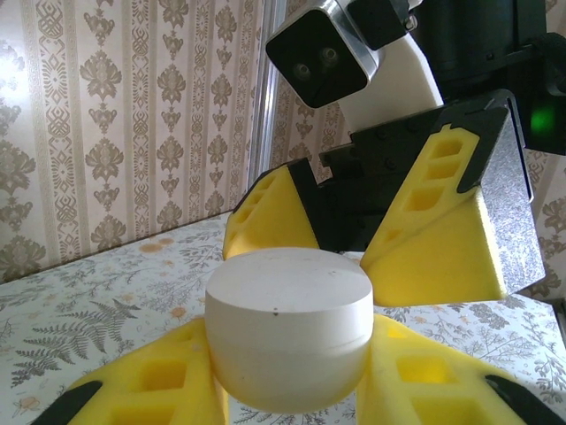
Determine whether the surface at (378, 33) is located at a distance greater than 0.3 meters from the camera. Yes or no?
No.
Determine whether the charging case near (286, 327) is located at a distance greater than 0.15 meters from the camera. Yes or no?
No.
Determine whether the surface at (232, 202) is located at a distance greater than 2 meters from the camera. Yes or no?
No.
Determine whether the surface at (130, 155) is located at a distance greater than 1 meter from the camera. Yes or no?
No.
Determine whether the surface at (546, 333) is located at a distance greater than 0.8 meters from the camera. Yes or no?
No.
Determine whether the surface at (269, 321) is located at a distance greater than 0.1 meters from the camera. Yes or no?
No.
